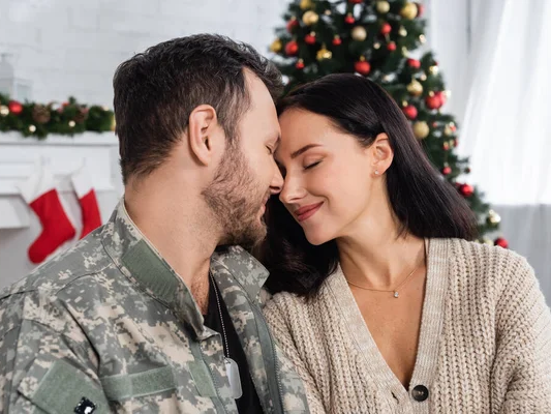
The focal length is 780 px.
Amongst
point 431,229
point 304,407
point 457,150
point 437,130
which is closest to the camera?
point 304,407

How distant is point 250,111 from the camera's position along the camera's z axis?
1.58m

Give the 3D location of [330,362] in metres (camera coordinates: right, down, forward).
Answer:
(0.13, 0.36, 1.81)

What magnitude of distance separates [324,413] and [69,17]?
2.92 metres

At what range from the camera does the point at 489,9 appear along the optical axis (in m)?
4.37

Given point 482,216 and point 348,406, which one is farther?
point 482,216

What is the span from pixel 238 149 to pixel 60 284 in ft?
1.46

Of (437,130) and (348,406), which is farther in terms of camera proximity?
(437,130)

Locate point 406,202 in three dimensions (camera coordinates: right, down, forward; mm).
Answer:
(323, -11, 1912)

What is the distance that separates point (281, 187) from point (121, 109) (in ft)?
1.37

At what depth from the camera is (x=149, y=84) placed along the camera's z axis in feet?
5.04

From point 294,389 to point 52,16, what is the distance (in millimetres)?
2940

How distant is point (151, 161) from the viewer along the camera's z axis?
1.51 m

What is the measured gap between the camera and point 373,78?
3395mm

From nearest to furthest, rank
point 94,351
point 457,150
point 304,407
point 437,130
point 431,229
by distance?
1. point 94,351
2. point 304,407
3. point 431,229
4. point 437,130
5. point 457,150

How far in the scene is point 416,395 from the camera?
1.73 meters

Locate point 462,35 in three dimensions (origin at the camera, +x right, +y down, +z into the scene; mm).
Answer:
(1138, -1040, 4727)

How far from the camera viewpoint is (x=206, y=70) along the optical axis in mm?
1546

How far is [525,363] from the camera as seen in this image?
1.64 metres

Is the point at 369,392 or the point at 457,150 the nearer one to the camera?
the point at 369,392

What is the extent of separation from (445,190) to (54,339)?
1.07 metres

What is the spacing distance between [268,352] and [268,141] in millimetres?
438

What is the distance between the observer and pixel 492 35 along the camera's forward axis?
4324mm
